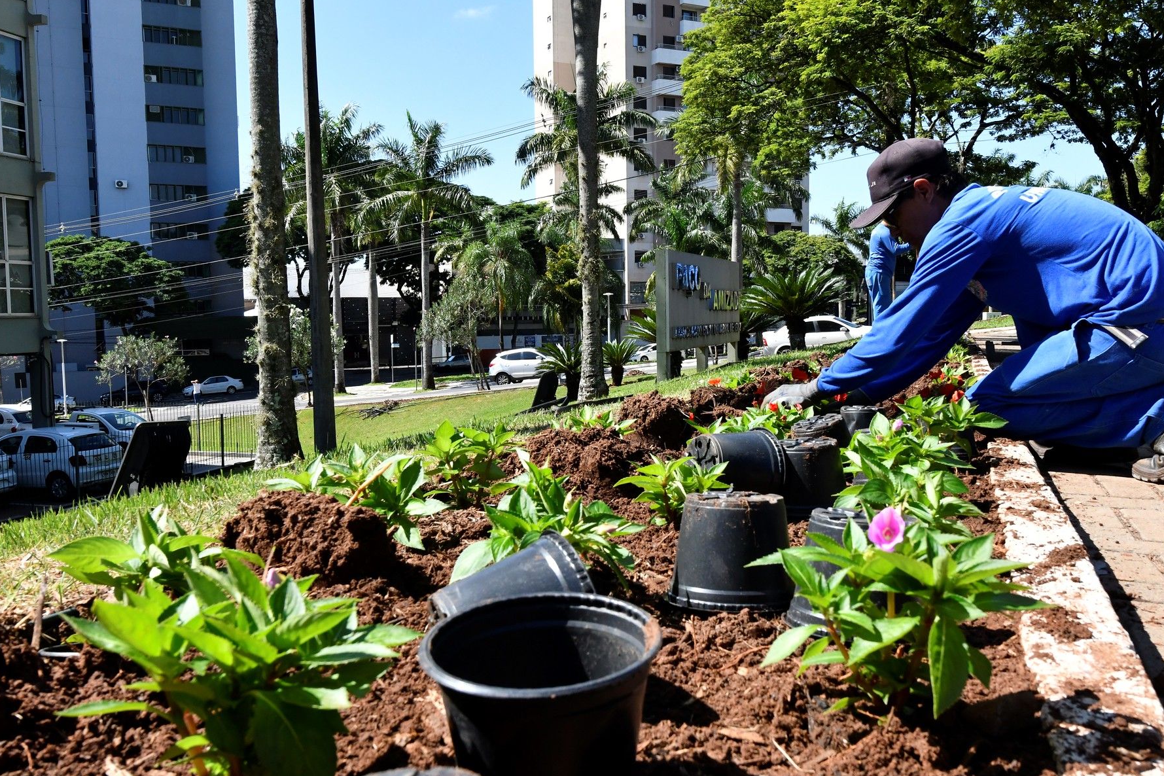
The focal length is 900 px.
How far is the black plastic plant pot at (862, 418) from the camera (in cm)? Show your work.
Opposite edges: (840, 410), (879, 410)
Actual span ≈ 18.8 cm
Span in pixels = 879 − 840 = 39 px
Distance from the camera = focal length × actual span / span in pixels = 900 × 18.8 / 39 = 433.8 cm
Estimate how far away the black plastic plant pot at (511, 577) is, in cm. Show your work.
Opposite edges: (430, 598), (586, 567)
Actual span ≈ 31.5 cm
Span in pixels = √((586 − 430)² + (598 − 567)²) = 159 px
Distance from the camera = focal length × actual span / span in pixels = 900 × 31.5 / 159 = 178.3 cm
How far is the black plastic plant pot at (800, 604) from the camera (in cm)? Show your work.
Opposite edges: (841, 508), (812, 625)
Actual span ≈ 30.3 cm
Span in pixels = √((841 − 812)² + (625 − 508)²) = 121 px
Distance from the camera = focal length × actual span / span in pixels = 900 × 30.3 / 121 = 225.4 cm
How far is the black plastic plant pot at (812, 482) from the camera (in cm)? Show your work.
Opposite edges: (806, 439), (806, 518)
Actual span ≈ 28.3 cm
Span in pixels = 518 − 439 = 79 px
Distance from the camera = focal length × actual span / span in pixels = 900 × 28.3 / 79 = 322.4 cm
